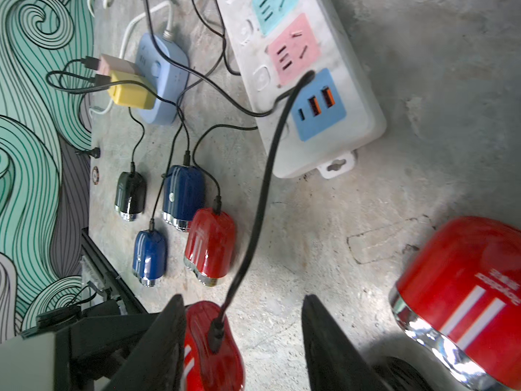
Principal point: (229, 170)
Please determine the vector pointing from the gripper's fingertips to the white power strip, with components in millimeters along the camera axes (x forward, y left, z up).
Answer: (80, -32, 141)
